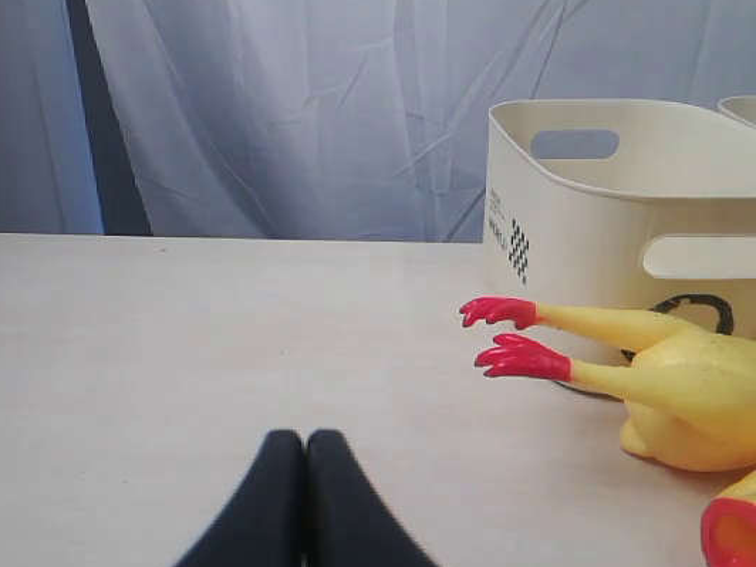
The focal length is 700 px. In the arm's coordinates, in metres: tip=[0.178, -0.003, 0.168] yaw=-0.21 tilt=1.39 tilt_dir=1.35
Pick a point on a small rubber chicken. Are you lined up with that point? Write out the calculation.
Small rubber chicken: at (685, 388)
Where the gripper would land if lowered straight down: below the picture
Error right in the picture ≈ 0.195 m
Error up in the picture ≈ 0.191 m
Picture right, in the arm's axes = (cos(yaw), sin(yaw)) = (cos(-0.21), sin(-0.21)) = (0.978, -0.208)
Picture up, in the arm's axes = (-sin(yaw), cos(yaw)) = (0.208, 0.978)
Move = error right × picture right + error up × picture up = 0.195 × (0.978, -0.208) + 0.191 × (0.208, 0.978) = (0.230, 0.146) m
New position = tip + move = (0.178, -0.003) + (0.230, 0.146) = (0.408, 0.143) m
Length of the move = √(0.230² + 0.146²) = 0.272 m
Lined up (within 0.02 m)? 0.272 ≥ 0.02, so no
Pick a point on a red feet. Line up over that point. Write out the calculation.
Red feet: at (517, 355)
Where the gripper would land if lowered straight down: below the picture
Error right in the picture ≈ 0.112 m
Error up in the picture ≈ 0.200 m
Picture right, in the arm's axes = (cos(yaw), sin(yaw)) = (cos(-0.21), sin(-0.21)) = (0.978, -0.208)
Picture up, in the arm's axes = (-sin(yaw), cos(yaw)) = (0.208, 0.978)
Move = error right × picture right + error up × picture up = 0.112 × (0.978, -0.208) + 0.200 × (0.208, 0.978) = (0.151, 0.172) m
New position = tip + move = (0.178, -0.003) + (0.151, 0.172) = (0.329, 0.169) m
Length of the move = √(0.151² + 0.172²) = 0.229 m
Lined up to begin with (within 0.02 m)? 0.229 ≥ 0.02, so no
